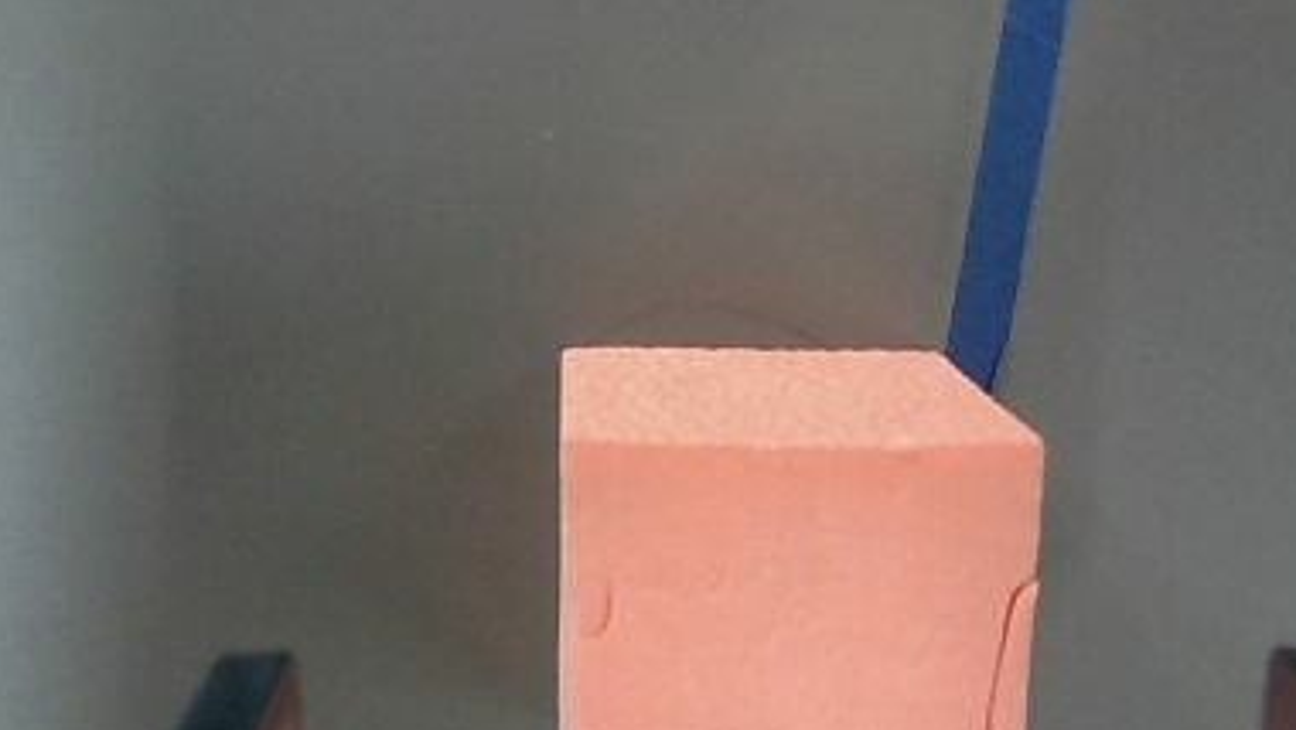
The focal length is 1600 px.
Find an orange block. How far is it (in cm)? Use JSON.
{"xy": [796, 567], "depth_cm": 19.6}
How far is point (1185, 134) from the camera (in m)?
0.252
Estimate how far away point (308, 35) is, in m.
0.240
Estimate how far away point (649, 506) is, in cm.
19.4
